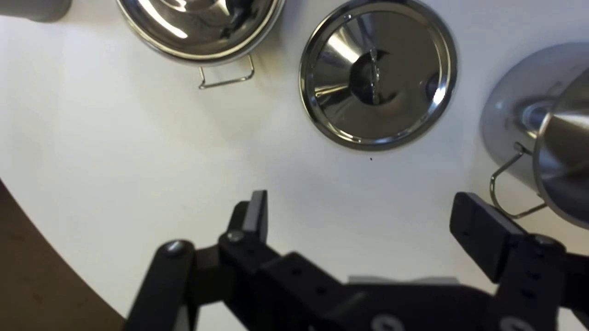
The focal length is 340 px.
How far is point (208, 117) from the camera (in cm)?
24.4
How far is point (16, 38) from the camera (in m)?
0.239
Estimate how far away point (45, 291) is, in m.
1.332
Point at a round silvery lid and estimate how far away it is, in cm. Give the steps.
Pixel: (379, 60)
Edge pixels: (300, 74), (455, 74)
Size in the image = 455 - 300 = 155 px
True size: about 9.9 cm
Distance from the camera = focal length * true size / size in the image = 340 * 9.9 / 155 = 21.7 cm
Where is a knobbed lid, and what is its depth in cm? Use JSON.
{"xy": [205, 31], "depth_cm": 19.2}
